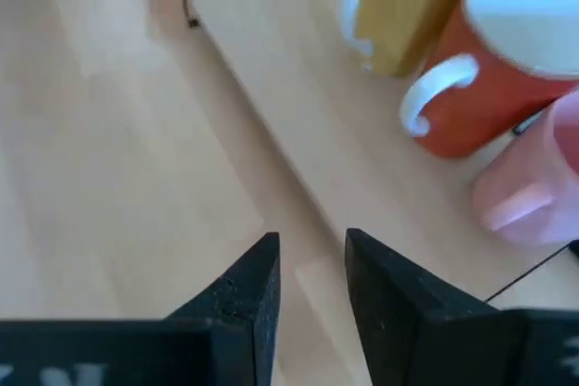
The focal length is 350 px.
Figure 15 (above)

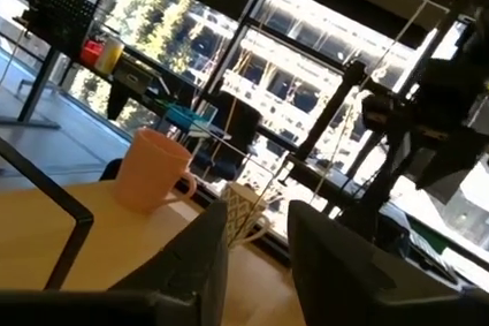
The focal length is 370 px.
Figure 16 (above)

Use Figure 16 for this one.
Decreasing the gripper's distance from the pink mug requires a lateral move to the left.
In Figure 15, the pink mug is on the right.
